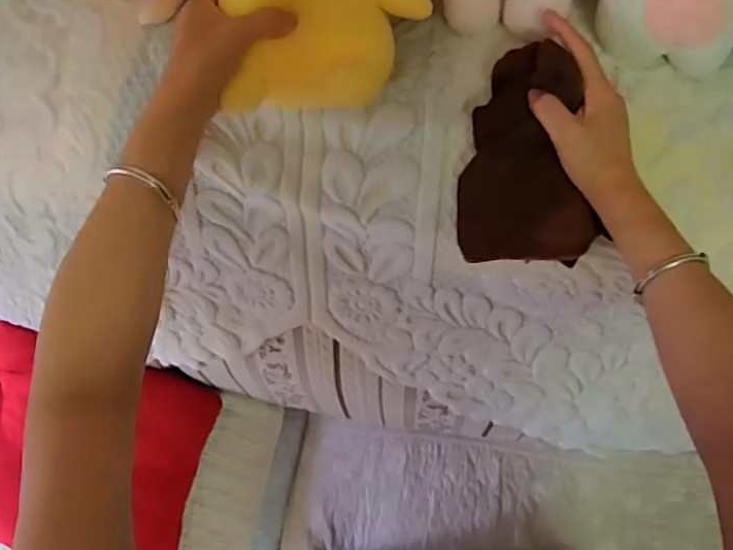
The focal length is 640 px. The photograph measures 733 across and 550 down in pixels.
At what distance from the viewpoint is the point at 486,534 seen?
2.874 feet

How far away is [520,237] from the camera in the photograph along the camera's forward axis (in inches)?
19.90

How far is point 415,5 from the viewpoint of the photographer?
1.528ft

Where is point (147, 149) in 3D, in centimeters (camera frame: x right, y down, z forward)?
(-14.6, -8.2, 39.9)

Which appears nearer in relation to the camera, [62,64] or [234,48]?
[234,48]

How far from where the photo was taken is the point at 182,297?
0.67 metres

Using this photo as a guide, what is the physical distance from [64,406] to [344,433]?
0.65 metres

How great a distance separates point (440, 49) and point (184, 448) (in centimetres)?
64.4

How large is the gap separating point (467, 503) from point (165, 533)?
0.43 m

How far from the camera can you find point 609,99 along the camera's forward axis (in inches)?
16.94

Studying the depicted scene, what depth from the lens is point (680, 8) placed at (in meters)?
0.43

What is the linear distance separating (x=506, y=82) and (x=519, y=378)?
34.4cm

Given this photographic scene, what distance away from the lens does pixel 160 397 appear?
841 mm

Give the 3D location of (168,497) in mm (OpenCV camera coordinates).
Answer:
(-274, 321, 828)

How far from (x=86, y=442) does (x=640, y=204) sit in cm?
38.2

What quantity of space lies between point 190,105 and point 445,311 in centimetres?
33.7

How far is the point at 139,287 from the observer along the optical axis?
0.39m

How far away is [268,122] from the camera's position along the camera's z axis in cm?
53.2

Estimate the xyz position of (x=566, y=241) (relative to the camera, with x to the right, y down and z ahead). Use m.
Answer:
(0.162, -0.025, 0.496)
